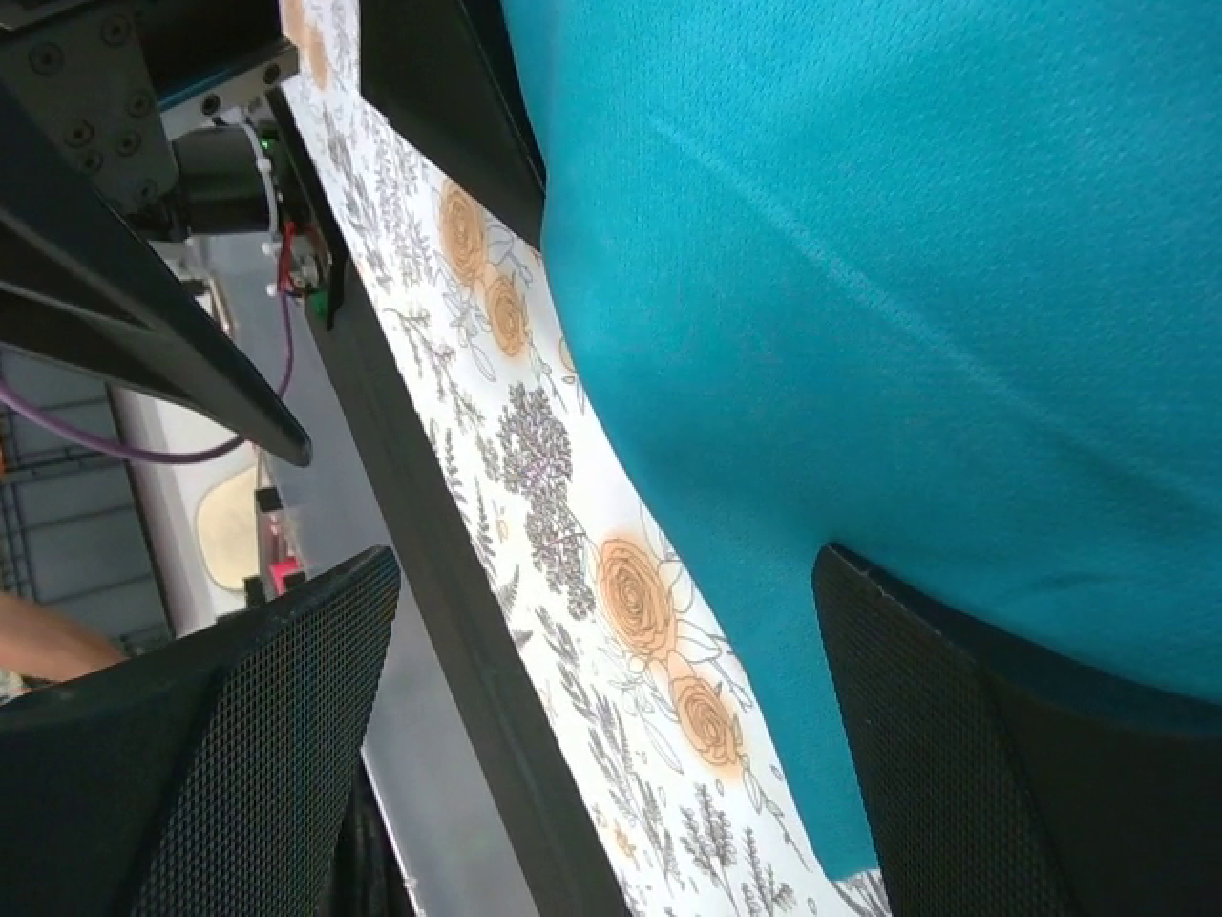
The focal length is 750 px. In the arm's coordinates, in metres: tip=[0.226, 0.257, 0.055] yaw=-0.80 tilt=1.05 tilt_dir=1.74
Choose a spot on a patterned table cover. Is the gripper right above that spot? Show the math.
Patterned table cover: at (642, 686)
Spot straight below the gripper: (710, 529)
Offset right in the picture: about -0.048 m
Offset up in the picture: about -0.080 m
Picture right, in the arm's axes = (cos(yaw), sin(yaw)) = (cos(-0.80), sin(-0.80)) = (0.697, -0.717)
Picture up, in the arm's axes = (-sin(yaw), cos(yaw)) = (0.717, 0.697)
Move = offset right * picture right + offset up * picture up = -0.048 * (0.697, -0.717) + (-0.080) * (0.717, 0.697) = (-0.091, -0.021) m
New position = tip + move = (0.226, 0.257) + (-0.091, -0.021) = (0.135, 0.236) m
Distance to move = sqrt((-0.091)^2 + (-0.021)^2) = 0.093 m
Lined up (within 0.02 m)? 0.093 >= 0.02, so no
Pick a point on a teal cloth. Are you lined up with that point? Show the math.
Teal cloth: at (884, 253)
Spot straight below the gripper: (710, 529)
Offset right in the picture: about 0.040 m
Offset up in the picture: about 0.061 m
Picture right, in the arm's axes = (cos(yaw), sin(yaw)) = (cos(-0.80), sin(-0.80)) = (0.697, -0.717)
Picture up, in the arm's axes = (-sin(yaw), cos(yaw)) = (0.717, 0.697)
Move = offset right * picture right + offset up * picture up = 0.040 * (0.697, -0.717) + 0.061 * (0.717, 0.697) = (0.072, 0.014) m
New position = tip + move = (0.226, 0.257) + (0.072, 0.014) = (0.298, 0.271) m
Distance to move = sqrt(0.072^2 + 0.014^2) = 0.073 m
Lined up (within 0.02 m)? 0.073 >= 0.02, so no
